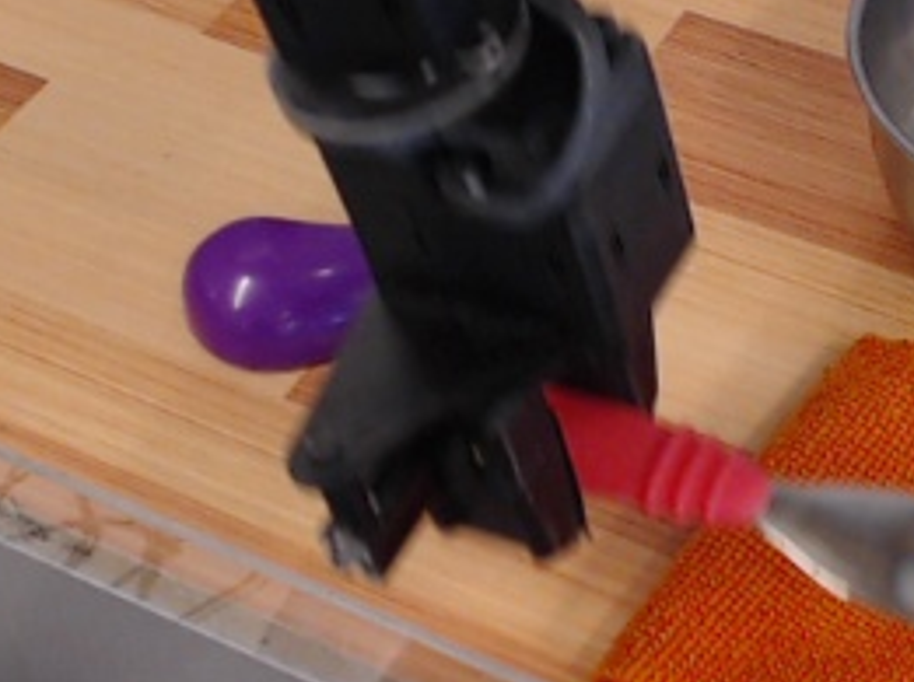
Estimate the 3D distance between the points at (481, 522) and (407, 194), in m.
0.088
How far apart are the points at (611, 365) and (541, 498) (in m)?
0.039
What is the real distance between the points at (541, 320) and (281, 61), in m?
0.057
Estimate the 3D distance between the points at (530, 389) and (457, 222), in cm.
4.0
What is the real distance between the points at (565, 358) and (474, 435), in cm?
5.7
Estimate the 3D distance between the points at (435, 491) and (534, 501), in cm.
2.0
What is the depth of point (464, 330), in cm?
33.3
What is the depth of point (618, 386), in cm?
39.5
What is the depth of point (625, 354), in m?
0.385
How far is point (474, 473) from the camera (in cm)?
35.1
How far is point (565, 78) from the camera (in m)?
0.303
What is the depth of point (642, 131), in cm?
31.9
